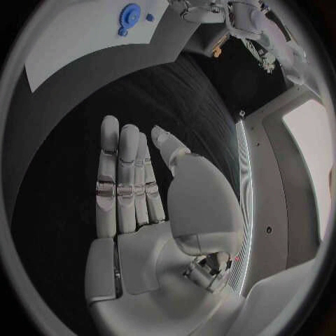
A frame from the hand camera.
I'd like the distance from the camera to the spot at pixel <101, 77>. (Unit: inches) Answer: ~8.0 inches
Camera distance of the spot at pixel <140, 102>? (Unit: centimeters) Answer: ~69.0 centimeters
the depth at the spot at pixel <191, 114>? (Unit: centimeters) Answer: ~102.9 centimeters
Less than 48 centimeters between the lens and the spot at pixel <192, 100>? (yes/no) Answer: no
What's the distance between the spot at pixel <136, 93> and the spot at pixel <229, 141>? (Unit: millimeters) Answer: ~1745 millimeters
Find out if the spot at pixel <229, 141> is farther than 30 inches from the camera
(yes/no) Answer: yes
